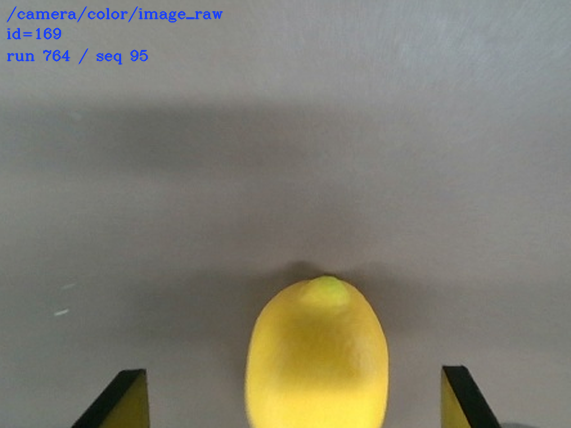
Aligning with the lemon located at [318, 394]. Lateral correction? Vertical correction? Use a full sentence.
Lining the jaws up with the lemon located at [318, 394] requires a translation of 0.8 cm right and 1.9 cm down.
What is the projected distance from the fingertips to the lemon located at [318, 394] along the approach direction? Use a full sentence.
Depth-wise, along the approach, the lemon located at [318, 394] lies in front of the fingers by 2.3 cm.
